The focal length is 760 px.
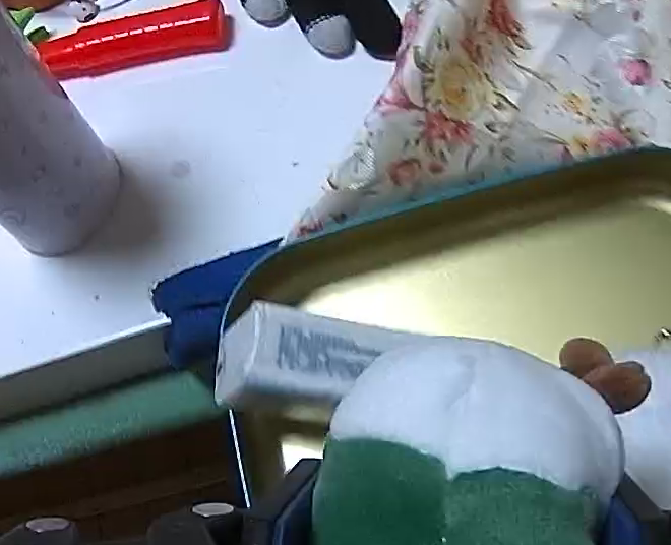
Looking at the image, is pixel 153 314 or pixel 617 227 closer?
pixel 617 227

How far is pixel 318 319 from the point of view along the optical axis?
226 mm

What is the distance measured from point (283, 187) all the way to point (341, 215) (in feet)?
0.217

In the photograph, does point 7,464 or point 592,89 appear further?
point 7,464

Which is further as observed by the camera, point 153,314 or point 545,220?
point 153,314

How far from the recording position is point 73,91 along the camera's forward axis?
38.5cm

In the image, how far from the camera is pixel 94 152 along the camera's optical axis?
328 mm

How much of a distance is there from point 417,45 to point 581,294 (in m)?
0.112

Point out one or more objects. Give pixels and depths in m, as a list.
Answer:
- white table (210, 144): 0.353 m
- small green-and-white plush toy (470, 501): 0.108 m

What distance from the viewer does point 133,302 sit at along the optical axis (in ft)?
1.077

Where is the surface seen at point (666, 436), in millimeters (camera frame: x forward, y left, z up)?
(210, -99, -50)

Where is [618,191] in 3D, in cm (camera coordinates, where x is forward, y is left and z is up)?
(28.6, -11.2, 3.3)

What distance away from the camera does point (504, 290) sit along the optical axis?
0.287 m

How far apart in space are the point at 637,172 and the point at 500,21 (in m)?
0.084

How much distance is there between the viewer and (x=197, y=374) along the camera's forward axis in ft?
1.169

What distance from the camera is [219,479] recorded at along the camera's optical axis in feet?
1.871

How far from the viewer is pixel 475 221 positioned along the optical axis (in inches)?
11.46

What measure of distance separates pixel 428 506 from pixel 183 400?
0.265 metres
